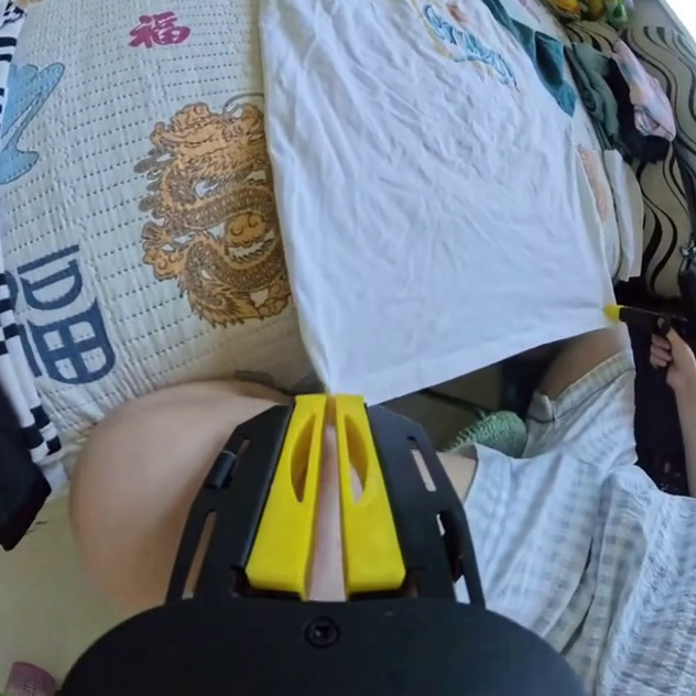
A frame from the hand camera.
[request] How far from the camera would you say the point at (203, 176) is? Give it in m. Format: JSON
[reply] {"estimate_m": 0.218}
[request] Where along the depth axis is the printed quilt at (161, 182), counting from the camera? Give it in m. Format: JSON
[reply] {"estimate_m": 0.200}
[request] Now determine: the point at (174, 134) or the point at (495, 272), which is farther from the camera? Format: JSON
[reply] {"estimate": "point at (495, 272)"}
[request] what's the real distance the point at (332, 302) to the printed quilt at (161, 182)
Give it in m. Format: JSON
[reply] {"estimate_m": 0.178}
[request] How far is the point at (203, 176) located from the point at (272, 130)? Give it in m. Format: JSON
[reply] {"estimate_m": 0.074}
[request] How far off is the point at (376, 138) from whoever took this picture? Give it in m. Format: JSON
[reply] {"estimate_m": 0.283}
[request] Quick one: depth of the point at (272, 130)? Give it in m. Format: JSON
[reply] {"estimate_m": 0.234}
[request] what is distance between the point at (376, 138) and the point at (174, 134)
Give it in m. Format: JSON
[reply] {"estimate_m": 0.192}
